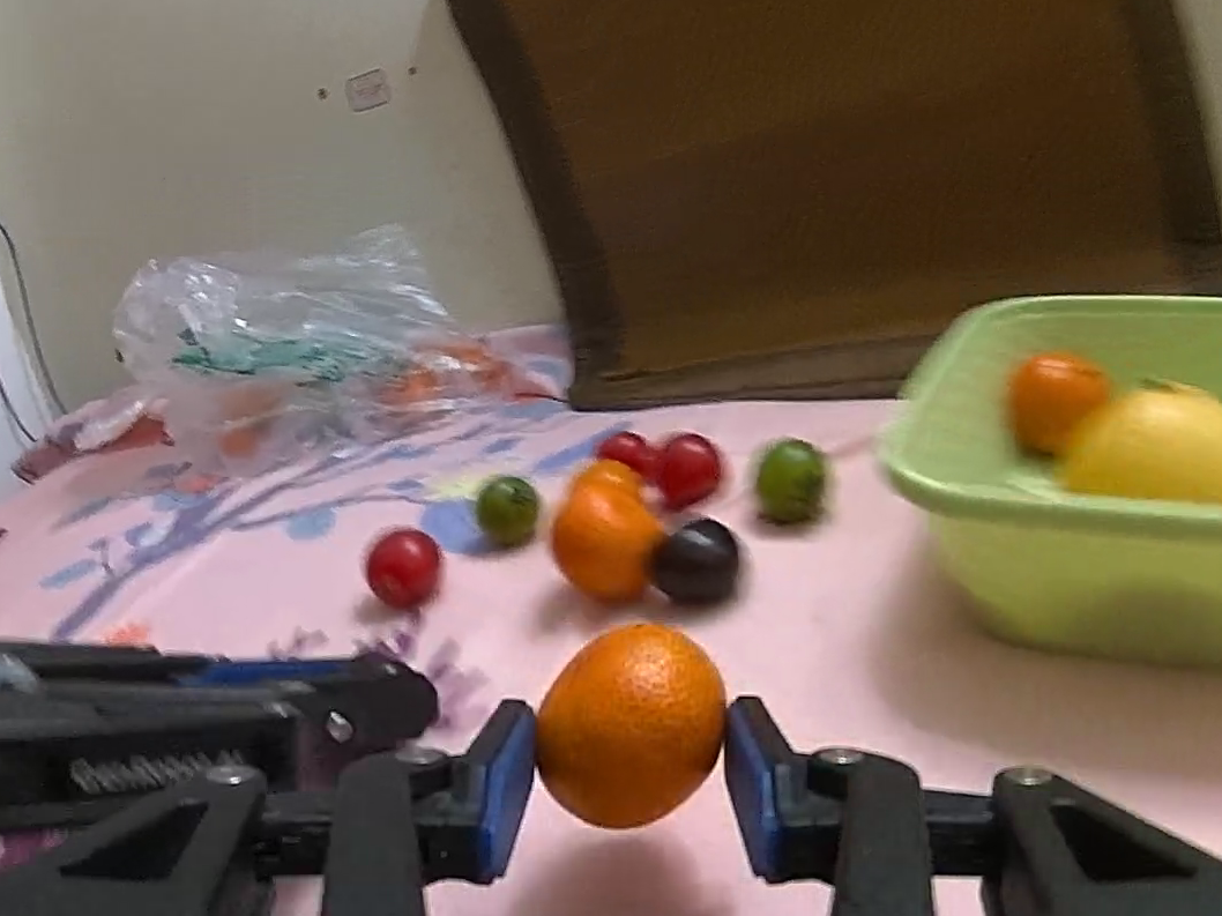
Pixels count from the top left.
Query: If a tracker's offset is estimated x minus true x (rightward positive), and it put the estimate on the orange @ (632,725) when the truth was the lemon, is the offset negative or positive?
1. positive
2. negative
Result: 2
Query: Numbering the items starting from the image's left edge, which gets number 1, the lemon or the orange @ (632,725)?
1. the orange
2. the lemon
Result: 1
